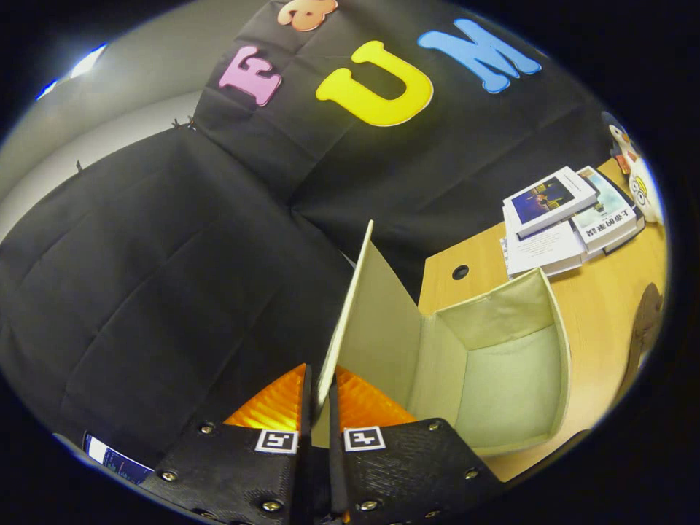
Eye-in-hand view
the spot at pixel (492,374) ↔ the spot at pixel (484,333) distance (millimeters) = 94
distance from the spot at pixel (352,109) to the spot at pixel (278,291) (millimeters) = 741
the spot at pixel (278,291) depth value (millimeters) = 783
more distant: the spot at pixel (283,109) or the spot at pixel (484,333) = spot at pixel (283,109)
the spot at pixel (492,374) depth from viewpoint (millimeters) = 337
